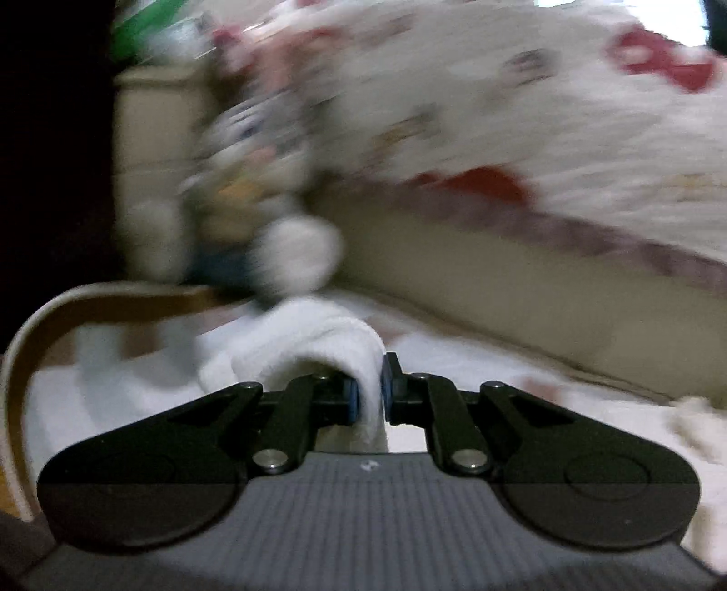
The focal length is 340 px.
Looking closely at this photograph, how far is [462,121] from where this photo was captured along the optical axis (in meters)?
0.449

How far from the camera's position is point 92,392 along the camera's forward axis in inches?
9.84

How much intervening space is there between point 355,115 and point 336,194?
0.147 metres

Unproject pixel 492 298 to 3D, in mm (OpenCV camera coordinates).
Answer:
(191, 25, 499)

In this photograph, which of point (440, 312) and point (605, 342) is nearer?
point (605, 342)

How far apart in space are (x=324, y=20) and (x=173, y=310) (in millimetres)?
645

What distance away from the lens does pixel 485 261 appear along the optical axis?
489 mm

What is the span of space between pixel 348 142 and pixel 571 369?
20.31 inches

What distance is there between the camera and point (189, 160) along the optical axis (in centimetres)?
52.9

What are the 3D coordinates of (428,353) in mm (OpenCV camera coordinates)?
(82, 97, 448)

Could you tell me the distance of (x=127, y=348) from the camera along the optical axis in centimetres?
31.1

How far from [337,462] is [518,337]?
1.625 feet

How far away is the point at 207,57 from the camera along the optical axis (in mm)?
479

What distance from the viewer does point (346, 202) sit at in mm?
596

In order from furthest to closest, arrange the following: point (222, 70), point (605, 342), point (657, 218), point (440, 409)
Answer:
point (222, 70) → point (605, 342) → point (657, 218) → point (440, 409)

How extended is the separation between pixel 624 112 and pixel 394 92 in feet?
1.183

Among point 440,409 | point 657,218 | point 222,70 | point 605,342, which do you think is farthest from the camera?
point 222,70

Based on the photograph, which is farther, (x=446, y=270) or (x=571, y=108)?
(x=446, y=270)

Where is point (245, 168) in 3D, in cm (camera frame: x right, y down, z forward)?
(-18.1, -16.7, 46.2)

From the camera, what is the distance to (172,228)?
0.400 metres

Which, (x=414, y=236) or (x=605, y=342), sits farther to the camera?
(x=414, y=236)

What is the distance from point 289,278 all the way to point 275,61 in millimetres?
399

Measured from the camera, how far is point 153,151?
1.565 ft
